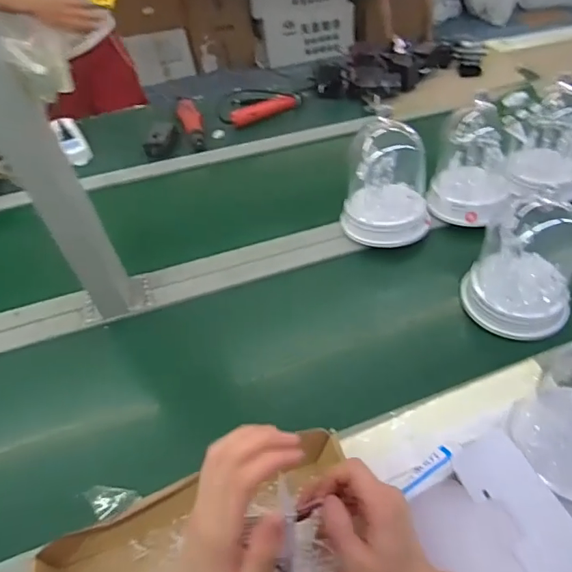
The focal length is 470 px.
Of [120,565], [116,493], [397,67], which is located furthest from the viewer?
[397,67]

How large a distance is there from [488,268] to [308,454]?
0.366 metres

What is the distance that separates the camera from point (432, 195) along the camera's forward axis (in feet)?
2.746

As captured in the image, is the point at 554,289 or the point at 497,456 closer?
the point at 497,456

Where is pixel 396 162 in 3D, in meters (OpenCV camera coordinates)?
(0.196, -0.215, 0.805)

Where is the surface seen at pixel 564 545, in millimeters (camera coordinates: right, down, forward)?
(246, 229, 386)

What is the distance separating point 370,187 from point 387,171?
2.23 inches

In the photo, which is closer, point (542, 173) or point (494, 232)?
point (494, 232)

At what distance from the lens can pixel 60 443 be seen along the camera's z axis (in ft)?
3.802

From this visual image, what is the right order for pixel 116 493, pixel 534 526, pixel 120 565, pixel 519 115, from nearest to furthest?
pixel 534 526, pixel 120 565, pixel 116 493, pixel 519 115

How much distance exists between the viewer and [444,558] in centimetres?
41.0

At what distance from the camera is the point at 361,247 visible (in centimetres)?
80.6

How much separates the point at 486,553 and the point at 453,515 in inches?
1.62

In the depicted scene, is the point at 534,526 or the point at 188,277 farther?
the point at 188,277

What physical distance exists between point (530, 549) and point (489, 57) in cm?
128.1

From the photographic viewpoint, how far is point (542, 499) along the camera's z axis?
40.6 centimetres

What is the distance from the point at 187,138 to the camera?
1.089 m

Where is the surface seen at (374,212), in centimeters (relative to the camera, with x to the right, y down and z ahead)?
(15.6, -12.6, 79.7)

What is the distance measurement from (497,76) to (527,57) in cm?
12.6

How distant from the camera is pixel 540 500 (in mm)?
406

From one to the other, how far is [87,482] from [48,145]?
83.8 centimetres

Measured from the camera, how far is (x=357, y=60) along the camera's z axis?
124.0cm

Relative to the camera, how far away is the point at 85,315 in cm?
78.7
